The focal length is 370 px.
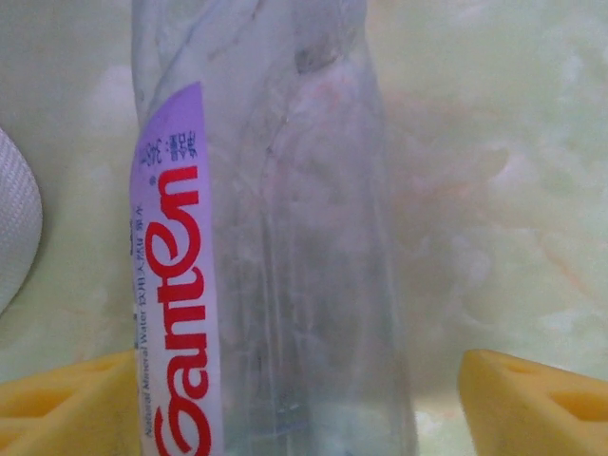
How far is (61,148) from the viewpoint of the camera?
111 millimetres

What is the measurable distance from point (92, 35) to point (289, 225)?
0.286ft

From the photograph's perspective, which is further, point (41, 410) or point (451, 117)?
point (451, 117)

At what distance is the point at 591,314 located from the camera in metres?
0.114

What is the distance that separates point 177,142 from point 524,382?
78 millimetres

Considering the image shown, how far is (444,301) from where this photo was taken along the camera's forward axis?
4.41 inches

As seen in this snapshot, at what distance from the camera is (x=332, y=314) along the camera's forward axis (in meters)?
0.107

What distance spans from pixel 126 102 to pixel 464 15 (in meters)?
0.115

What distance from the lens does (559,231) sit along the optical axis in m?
0.118

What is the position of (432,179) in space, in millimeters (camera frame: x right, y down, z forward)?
(41, -15, 117)

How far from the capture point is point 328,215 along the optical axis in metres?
0.112

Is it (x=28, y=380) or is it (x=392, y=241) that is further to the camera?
(x=392, y=241)

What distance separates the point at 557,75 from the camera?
0.412 ft

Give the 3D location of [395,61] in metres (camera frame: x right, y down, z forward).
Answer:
(0.030, -0.055, 0.122)

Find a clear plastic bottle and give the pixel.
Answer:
(285, 237)

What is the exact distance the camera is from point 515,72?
0.125 m

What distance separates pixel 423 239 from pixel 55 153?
0.114m
